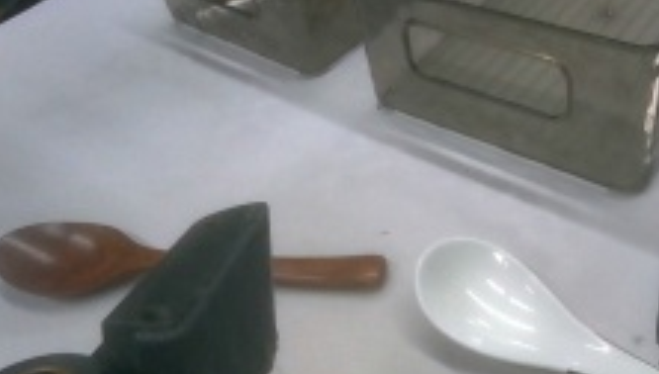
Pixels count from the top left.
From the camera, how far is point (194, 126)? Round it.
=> Approximately 38 centimetres
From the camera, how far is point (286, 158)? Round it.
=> Approximately 34 centimetres
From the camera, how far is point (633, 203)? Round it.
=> Approximately 26 centimetres
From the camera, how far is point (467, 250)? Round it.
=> Approximately 25 centimetres
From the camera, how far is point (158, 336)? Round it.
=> Approximately 7 centimetres
